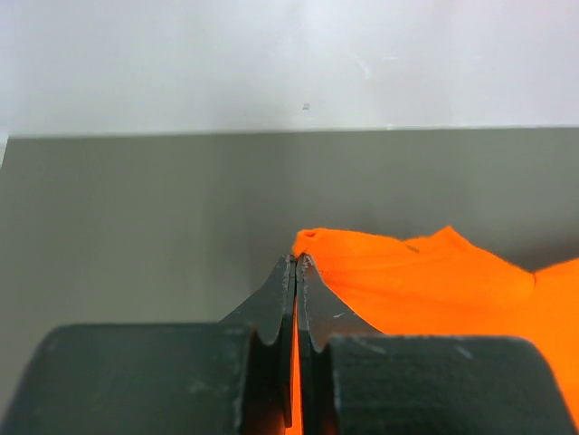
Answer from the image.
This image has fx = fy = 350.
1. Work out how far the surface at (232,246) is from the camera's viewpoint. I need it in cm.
31.8 cm
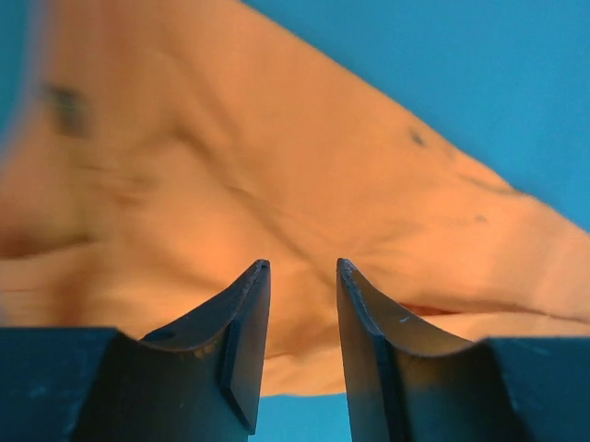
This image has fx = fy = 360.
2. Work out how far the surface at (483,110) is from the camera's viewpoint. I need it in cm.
27.3 cm
